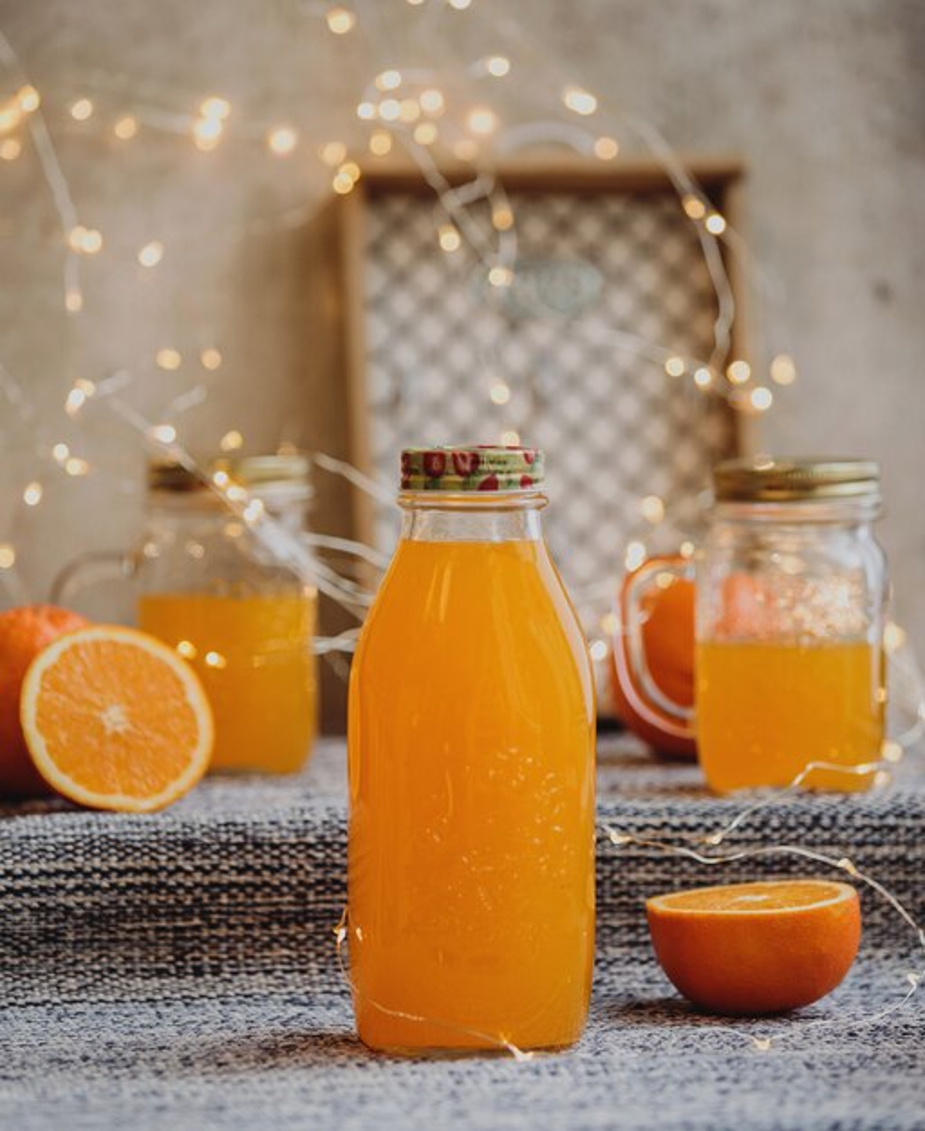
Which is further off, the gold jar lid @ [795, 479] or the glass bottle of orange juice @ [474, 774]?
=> The gold jar lid.
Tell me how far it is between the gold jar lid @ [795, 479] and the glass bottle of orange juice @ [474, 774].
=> Around 25.3 centimeters.
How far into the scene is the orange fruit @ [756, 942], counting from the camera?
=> Around 90.4 centimeters.
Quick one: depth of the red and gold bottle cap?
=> Around 83.0 centimeters.
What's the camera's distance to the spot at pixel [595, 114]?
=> Around 131.7 centimeters.
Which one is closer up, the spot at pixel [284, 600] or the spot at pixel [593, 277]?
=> The spot at pixel [284, 600].
